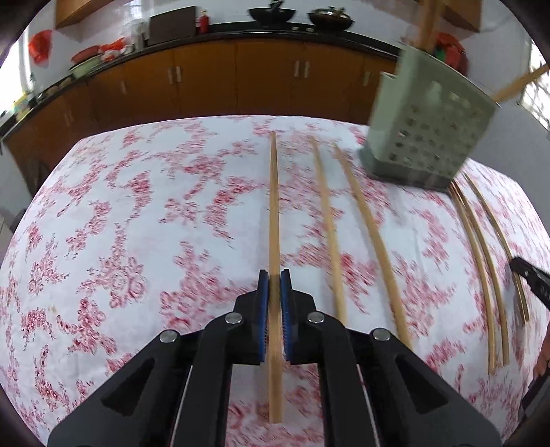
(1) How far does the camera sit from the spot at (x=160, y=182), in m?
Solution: about 0.180 meters
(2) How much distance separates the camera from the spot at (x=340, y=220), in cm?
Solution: about 16.4 centimeters
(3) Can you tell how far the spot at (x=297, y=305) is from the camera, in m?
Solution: about 0.084 meters
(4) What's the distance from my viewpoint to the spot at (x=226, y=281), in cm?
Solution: about 12.8 centimeters
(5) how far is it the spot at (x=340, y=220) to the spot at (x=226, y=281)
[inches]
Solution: about 3.9 inches
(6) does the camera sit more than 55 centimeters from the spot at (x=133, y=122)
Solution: yes
